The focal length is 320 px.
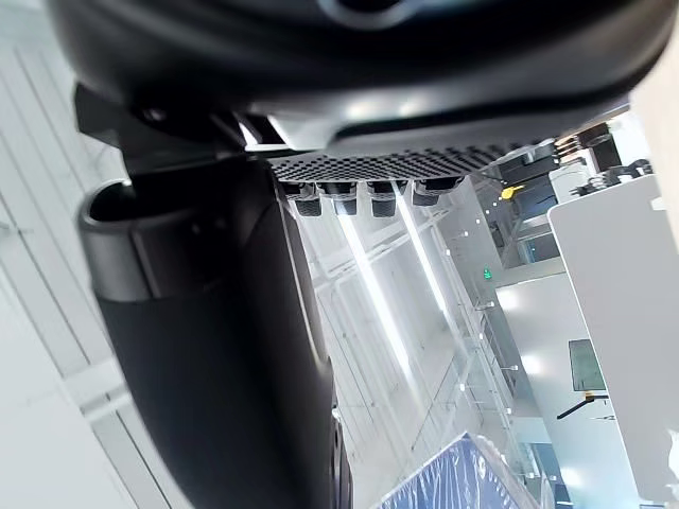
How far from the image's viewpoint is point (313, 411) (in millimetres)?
70

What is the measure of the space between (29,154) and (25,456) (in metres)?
1.54

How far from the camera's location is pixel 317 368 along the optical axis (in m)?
0.07

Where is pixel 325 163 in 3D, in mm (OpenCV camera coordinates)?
(-5, -23, 78)

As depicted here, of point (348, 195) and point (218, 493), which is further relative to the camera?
point (348, 195)

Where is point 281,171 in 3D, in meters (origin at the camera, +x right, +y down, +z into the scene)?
(-0.016, -0.022, 0.079)

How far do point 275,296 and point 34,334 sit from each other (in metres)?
2.18

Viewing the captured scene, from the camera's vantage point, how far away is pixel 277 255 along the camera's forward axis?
0.06m

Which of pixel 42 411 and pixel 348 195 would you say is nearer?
pixel 348 195

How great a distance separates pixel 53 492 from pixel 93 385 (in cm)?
49.1

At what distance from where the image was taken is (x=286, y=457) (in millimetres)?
63

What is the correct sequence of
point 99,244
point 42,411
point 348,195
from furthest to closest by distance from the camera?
point 42,411
point 348,195
point 99,244

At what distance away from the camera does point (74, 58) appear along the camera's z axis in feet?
0.16

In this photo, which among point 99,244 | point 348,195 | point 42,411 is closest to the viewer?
point 99,244

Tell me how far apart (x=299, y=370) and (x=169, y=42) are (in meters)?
0.06

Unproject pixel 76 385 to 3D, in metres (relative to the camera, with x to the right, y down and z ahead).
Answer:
(-1.410, 0.659, 1.652)

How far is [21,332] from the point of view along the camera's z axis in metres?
1.52

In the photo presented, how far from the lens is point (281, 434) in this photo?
2.40 inches

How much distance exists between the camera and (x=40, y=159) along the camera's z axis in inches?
69.49

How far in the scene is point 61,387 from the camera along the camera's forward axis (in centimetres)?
159.3

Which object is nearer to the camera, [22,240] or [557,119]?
[557,119]

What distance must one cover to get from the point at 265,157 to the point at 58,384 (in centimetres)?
218.9

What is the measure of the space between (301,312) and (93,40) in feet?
0.18
